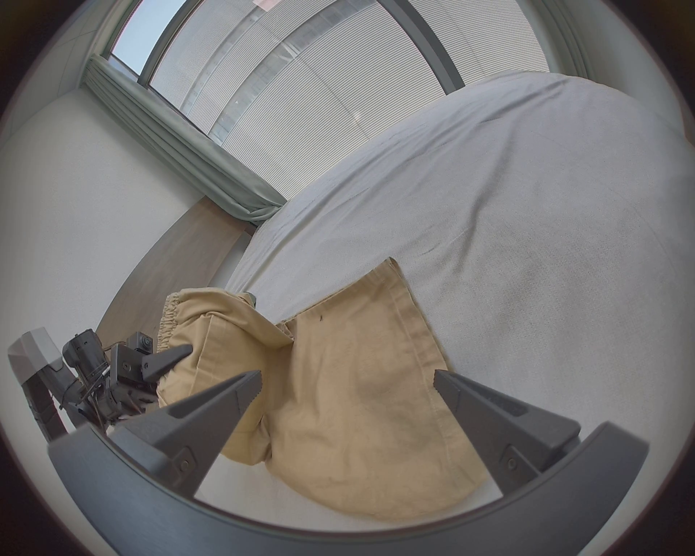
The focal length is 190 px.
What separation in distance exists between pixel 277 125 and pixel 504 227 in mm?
1320

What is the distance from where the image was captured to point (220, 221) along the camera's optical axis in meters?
1.123

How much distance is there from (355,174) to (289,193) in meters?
0.860

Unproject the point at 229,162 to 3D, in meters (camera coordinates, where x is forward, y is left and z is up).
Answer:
(0.980, 0.764, 0.753)

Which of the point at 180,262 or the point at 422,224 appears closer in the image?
the point at 422,224

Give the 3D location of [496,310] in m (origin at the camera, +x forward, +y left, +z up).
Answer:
(0.139, -0.132, -0.028)

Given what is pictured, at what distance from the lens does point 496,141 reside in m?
0.243

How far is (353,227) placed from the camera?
1.254 feet

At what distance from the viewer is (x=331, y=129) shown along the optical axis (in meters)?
0.958

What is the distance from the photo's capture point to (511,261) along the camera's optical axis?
0.483ft

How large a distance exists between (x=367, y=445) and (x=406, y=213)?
320 mm

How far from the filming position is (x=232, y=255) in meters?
1.214

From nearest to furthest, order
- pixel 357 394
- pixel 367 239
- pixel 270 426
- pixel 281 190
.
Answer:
pixel 357 394, pixel 270 426, pixel 367 239, pixel 281 190

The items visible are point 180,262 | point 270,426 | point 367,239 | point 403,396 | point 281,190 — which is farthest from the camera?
point 281,190

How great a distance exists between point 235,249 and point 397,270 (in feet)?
4.444

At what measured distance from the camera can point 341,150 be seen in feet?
3.446

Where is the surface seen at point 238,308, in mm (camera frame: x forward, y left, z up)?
(213, 136, -37)

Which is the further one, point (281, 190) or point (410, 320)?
point (281, 190)

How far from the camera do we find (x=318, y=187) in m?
0.866

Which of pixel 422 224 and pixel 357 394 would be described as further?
pixel 422 224

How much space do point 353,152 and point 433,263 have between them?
981 mm

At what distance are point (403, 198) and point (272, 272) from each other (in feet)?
1.402

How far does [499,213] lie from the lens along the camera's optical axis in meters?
0.179
